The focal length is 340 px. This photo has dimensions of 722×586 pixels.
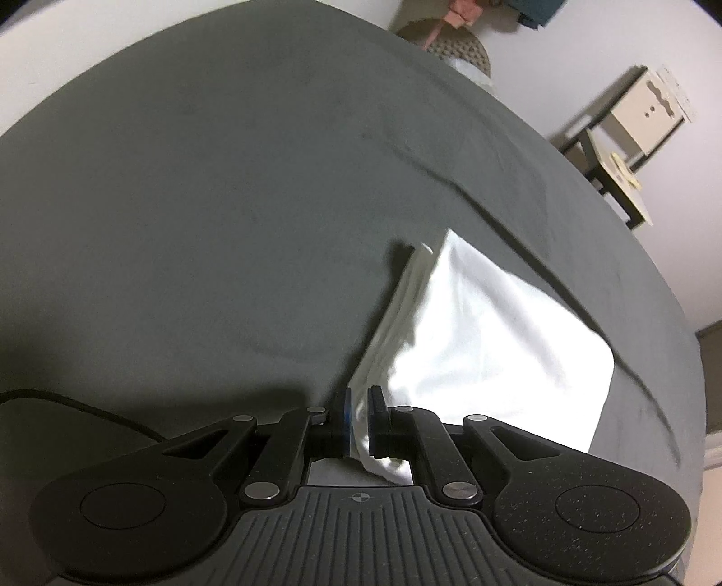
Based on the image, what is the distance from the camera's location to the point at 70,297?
0.419ft

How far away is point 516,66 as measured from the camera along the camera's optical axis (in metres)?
1.23

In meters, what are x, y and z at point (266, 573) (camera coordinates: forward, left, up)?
(0.040, 0.015, -0.040)

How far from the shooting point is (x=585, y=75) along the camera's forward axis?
1.08 metres

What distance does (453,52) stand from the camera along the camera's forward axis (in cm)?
123.9

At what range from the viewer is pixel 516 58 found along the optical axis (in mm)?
1202

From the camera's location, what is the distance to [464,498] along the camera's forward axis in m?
0.06

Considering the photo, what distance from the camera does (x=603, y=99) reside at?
1.12m

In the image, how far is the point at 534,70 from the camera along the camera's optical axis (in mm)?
1200

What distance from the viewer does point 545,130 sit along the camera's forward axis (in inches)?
55.99
